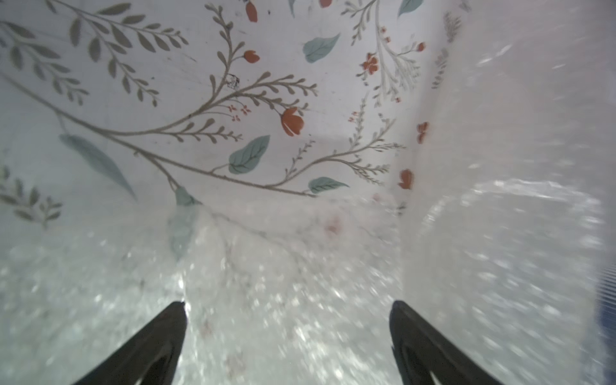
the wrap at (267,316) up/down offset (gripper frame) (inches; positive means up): -1.7
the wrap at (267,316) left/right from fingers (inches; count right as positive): -0.7
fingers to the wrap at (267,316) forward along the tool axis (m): 0.028
